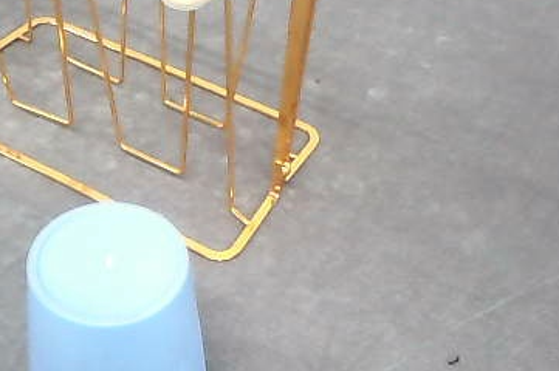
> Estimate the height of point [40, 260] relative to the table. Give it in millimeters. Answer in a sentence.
Relative to the table, the height of point [40, 260] is 111 millimetres.
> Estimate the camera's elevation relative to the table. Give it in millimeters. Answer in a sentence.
The lens's height over the table is 298 millimetres.
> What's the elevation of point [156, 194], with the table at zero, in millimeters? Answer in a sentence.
Measured up from the table, point [156, 194] is at 0 millimetres.
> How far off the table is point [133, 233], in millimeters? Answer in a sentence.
Point [133, 233] is 111 millimetres above the table.
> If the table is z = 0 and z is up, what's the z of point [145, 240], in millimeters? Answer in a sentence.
Relative to the table, the height of point [145, 240] is 111 millimetres.
